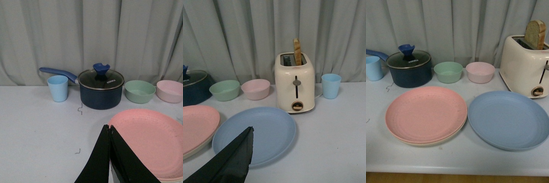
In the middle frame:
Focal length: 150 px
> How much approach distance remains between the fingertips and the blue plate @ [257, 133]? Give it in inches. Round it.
Looks like 10 inches.
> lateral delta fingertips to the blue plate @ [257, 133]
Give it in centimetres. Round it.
My estimate is 13 centimetres left.
